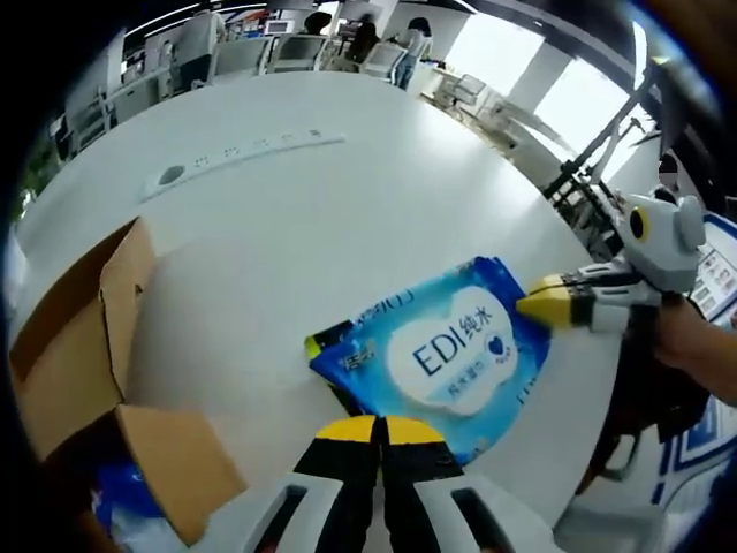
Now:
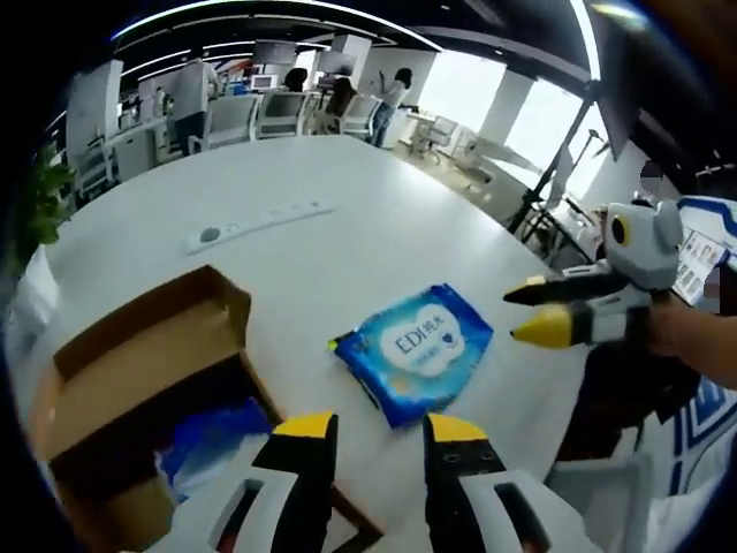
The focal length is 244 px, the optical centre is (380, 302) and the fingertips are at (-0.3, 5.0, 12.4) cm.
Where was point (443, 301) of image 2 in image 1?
[490, 282]
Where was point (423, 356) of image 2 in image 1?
[458, 379]
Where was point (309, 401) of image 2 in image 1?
[270, 442]
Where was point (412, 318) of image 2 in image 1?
[444, 310]
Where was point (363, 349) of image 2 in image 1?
[356, 367]
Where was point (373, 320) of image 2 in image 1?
[380, 312]
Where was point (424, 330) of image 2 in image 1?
[462, 331]
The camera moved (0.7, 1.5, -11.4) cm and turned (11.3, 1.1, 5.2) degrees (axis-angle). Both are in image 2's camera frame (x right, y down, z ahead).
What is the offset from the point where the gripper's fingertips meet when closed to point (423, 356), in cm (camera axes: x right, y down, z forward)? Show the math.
Match in image 1: (458, 379)
Lens distortion: small
Corrected for the turn = (458, 379) rotated by (-11.3, -1.1, -5.2) degrees = (469, 427)
Shift in y = 427 - 356 = 71 px
Pixels from centre = 427 - 302 = 125 px
Depth = (focal length * move down - pixels from centre * move ahead) / shift = (244 * 1.5 - 125 * (-11.4)) / 71 = (366 - (-1425)) / 71 = 1791 / 71 = 25.2 cm
Right of the camera = (x - centre x) * depth / focal length = (423 - 380) * 25.2 / 244 = 4.4 cm
Down from the camera = (y - centre y) * depth / focal length = (356 - 302) * 25.2 / 244 = 5.6 cm
Offset = (right, down, depth) - fingertips = (4.4, 5.6, 25.2) - (-0.3, 5.0, 12.4) = (4.7, 0.6, 12.8) cm
If I closed now, would that point be between the fingertips? no
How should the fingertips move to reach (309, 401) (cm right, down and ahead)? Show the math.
Match in image 1: (270, 442)
Lens distortion: too large to triangulate
Depth by eye ≈ 22.1 cm
Right of the camera ≈ -7.1 cm
Down from the camera ≈ 9.8 cm
Offset = (right, down, depth) - fingertips = (-7.1, 9.8, 22.1) - (-0.3, 5.0, 12.4) = (-6.8, 4.8, 9.7) cm
If I closed now, would that point be between the fingertips? no
